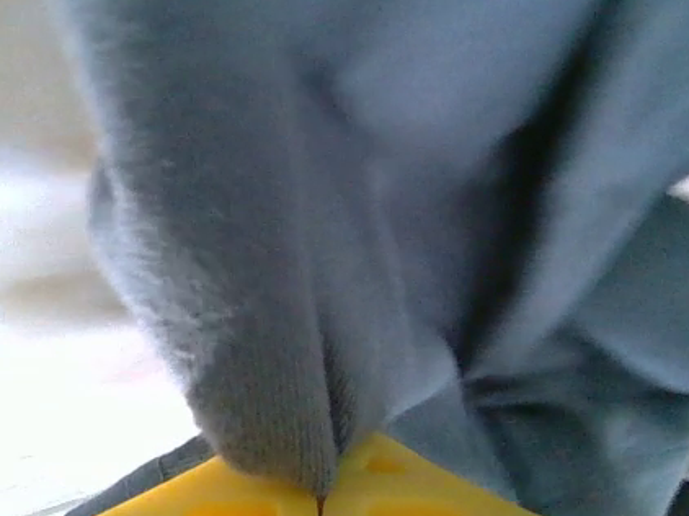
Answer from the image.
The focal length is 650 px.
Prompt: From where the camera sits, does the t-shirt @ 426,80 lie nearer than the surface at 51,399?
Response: Yes

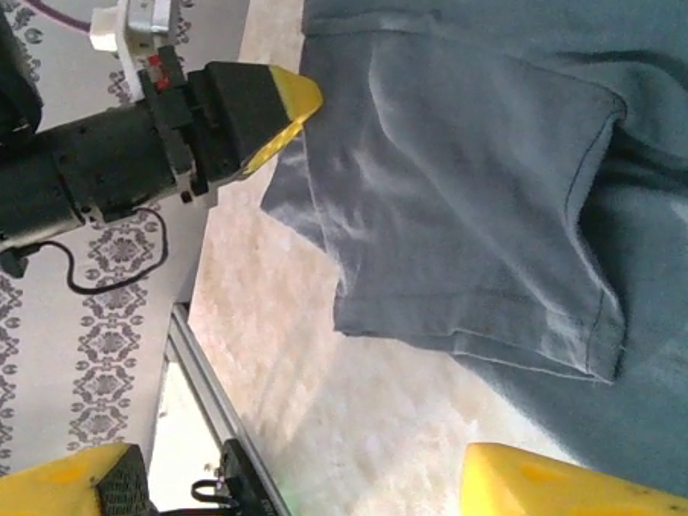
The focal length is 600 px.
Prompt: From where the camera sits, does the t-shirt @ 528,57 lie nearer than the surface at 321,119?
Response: Yes

